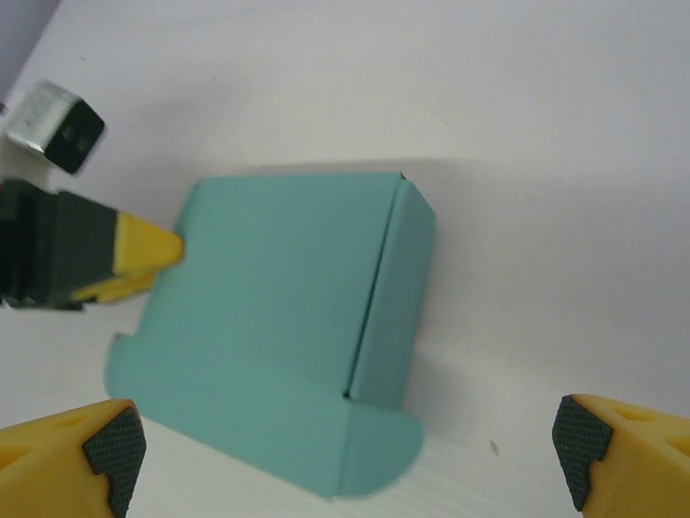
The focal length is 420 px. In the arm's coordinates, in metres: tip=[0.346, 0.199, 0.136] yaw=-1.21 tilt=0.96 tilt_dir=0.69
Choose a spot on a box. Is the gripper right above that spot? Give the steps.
Box: pixel (281, 303)
Where the gripper would land: (460, 436)
Gap right in the picture ~ -0.065 m
Gap up in the picture ~ 0.057 m
Picture right, in the arm's axes = (cos(yaw), sin(yaw)) = (cos(-1.21), sin(-1.21)) = (0.353, -0.936)
Picture up, in the arm's axes = (-sin(yaw), cos(yaw)) = (0.936, 0.353)
Move = gap right * picture right + gap up * picture up = -0.065 * (0.353, -0.936) + 0.057 * (0.936, 0.353) = (0.030, 0.081) m
New position = tip + move = (0.346, 0.199) + (0.030, 0.081) = (0.376, 0.280) m
Distance to move = sqrt(0.030**2 + 0.081**2) = 0.086 m
Lined up (within 0.02 m)? 0.086 >= 0.02, so no
